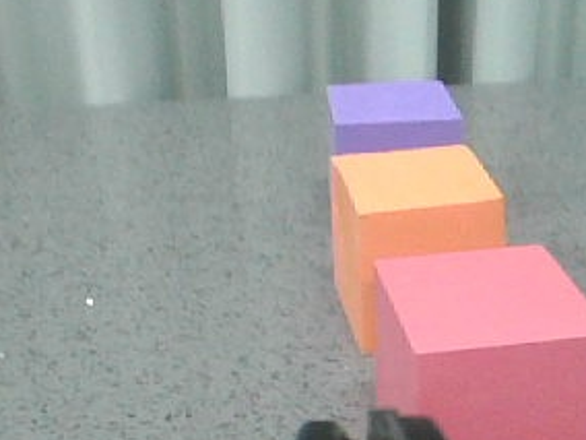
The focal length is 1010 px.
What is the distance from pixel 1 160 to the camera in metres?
0.61

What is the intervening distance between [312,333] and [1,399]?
0.12 meters

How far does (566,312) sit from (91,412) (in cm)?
17.6

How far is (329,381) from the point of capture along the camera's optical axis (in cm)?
38.2

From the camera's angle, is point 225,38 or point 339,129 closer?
point 339,129

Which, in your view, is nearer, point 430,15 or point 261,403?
point 261,403

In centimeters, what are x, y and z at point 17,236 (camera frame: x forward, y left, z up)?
(51.6, 13.7, -0.9)

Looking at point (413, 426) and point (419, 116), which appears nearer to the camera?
point (413, 426)

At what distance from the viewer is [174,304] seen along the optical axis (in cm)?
44.2

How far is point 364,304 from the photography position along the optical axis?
1.278ft

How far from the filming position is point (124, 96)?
0.71 metres

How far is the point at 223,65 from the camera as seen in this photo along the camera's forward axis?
733mm

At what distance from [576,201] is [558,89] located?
0.19 m

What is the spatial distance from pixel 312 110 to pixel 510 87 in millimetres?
143

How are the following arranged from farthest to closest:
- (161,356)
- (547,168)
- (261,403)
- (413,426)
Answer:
(547,168) → (161,356) → (261,403) → (413,426)

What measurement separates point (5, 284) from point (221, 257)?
0.10 m

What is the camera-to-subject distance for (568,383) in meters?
0.29

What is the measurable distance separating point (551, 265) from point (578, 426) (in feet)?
0.18

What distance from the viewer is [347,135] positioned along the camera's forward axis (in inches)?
18.55

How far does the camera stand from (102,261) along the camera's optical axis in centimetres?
48.5

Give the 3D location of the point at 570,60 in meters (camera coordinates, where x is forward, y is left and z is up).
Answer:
(0.758, -0.210, 0.120)

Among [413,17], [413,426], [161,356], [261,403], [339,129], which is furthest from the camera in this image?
[413,17]

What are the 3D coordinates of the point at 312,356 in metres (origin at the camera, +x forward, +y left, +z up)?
(0.398, -0.008, -0.054)
